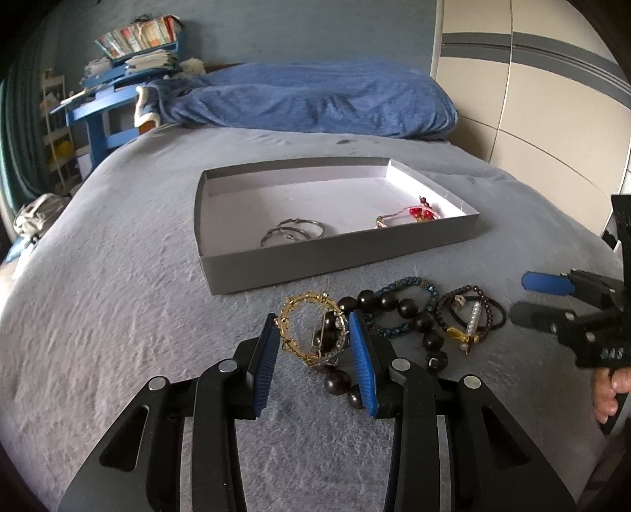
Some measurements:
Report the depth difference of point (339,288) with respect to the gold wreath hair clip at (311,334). 3.4 cm
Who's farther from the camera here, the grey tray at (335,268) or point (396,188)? Point (396,188)
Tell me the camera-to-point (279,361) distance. 13.2 cm
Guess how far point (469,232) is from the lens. 24.5 cm
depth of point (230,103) 75.4 cm
